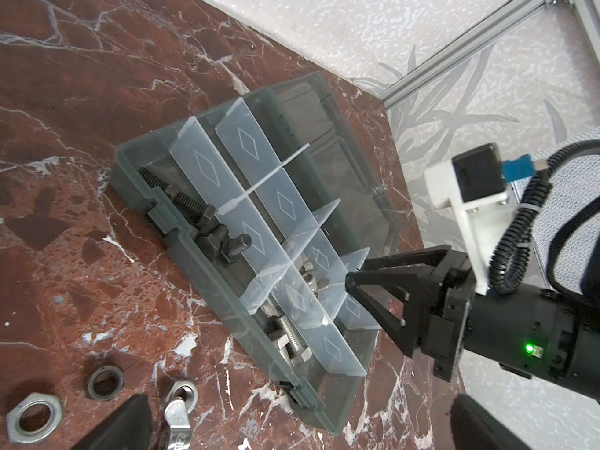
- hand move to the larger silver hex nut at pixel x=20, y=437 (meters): left by 0.157, down by 0.076 and forward by 0.043
